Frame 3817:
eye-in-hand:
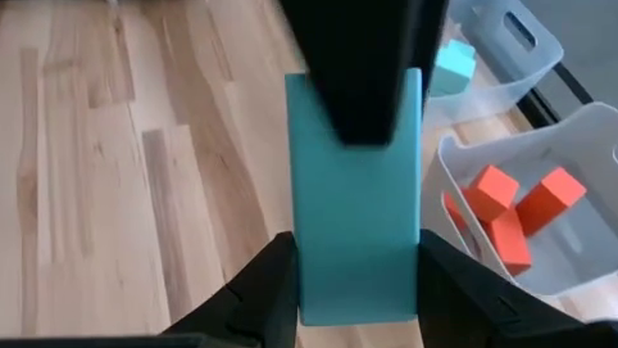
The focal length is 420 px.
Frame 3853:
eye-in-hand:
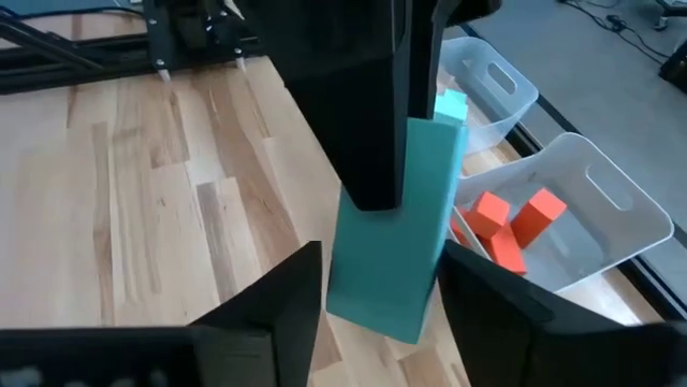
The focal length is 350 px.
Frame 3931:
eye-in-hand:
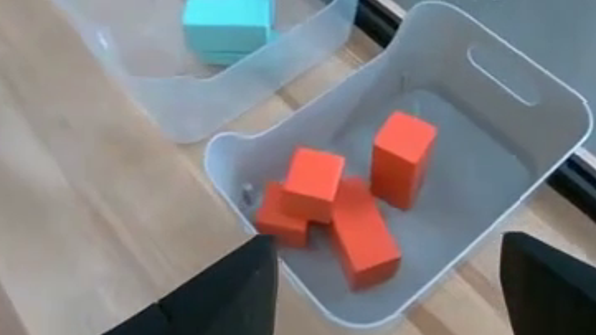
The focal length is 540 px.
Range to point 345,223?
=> 32.3 centimeters.
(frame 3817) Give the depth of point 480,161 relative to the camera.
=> 39.3 centimeters.
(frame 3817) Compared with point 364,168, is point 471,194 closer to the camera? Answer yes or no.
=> No.
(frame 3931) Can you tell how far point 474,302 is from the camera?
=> 32.7 centimeters.
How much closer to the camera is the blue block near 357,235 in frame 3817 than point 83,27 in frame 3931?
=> 32.8 centimeters.
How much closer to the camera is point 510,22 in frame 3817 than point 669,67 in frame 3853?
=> 183.1 centimeters.
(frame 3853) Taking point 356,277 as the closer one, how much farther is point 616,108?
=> 197.1 centimeters.
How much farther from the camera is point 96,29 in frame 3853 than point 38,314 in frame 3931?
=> 21.5 centimeters.
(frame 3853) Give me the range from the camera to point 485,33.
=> 244.8 centimeters.
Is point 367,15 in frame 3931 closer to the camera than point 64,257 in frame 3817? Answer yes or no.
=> No.
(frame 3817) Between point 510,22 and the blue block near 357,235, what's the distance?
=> 48.1 centimeters.
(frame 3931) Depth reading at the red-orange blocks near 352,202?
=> 33.2 centimeters.
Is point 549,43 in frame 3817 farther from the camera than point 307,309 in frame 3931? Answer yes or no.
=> Yes.
